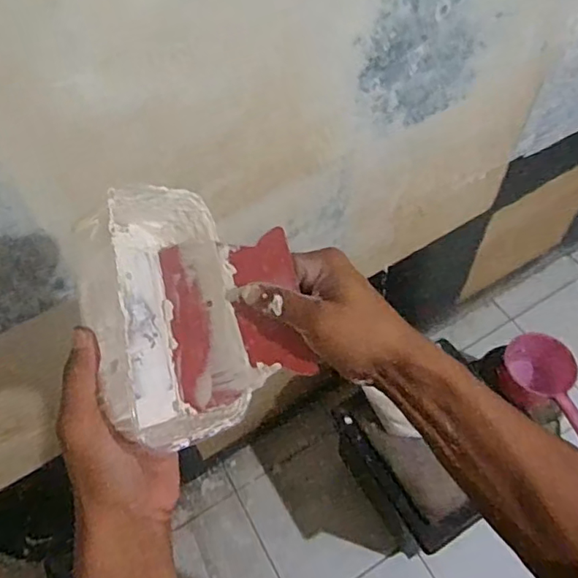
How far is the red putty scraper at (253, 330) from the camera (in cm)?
41.1
